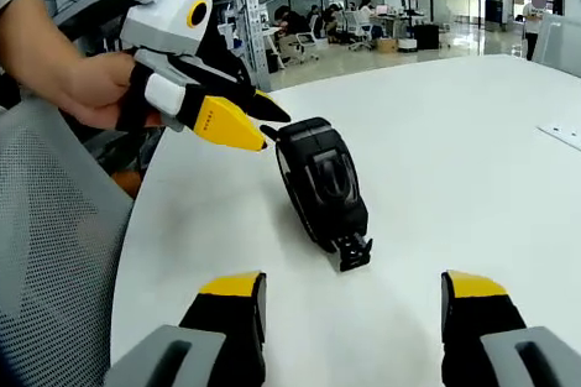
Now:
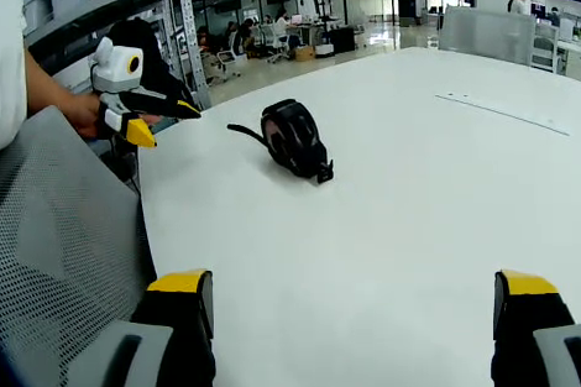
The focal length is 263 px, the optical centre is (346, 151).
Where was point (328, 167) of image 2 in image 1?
[363, 246]
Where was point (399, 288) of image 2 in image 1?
out of view
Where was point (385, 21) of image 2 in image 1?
[470, 23]
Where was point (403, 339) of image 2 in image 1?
out of view
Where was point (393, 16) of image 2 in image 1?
[479, 19]
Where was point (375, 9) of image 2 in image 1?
[461, 9]
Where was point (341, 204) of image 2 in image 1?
[365, 321]
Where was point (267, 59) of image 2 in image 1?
[348, 47]
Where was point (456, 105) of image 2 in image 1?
[562, 149]
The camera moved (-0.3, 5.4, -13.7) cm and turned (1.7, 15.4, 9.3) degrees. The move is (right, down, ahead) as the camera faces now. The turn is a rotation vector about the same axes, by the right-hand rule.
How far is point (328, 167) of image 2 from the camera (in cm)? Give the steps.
In image 1: (363, 246)
Lens distortion: small
With the camera's turn undone = (363, 246) rotated by (-1.7, -15.4, -9.3) degrees = (308, 258)
Parallax in y = 258 − 167 = 91 px
Pixels from centre = 258 − 151 = 107 px
Depth = (focal length × move down − pixels from centre × move ahead) / parallax = (263 × 5.4 − 107 × (-13.7)) / 91 = (1420.2 − (-1465.9)) / 91 = 2886.1 / 91 = 31.7 cm
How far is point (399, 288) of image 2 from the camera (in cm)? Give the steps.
In image 1: out of view, so can't triangulate
Estimated depth ≈ 18.2 cm
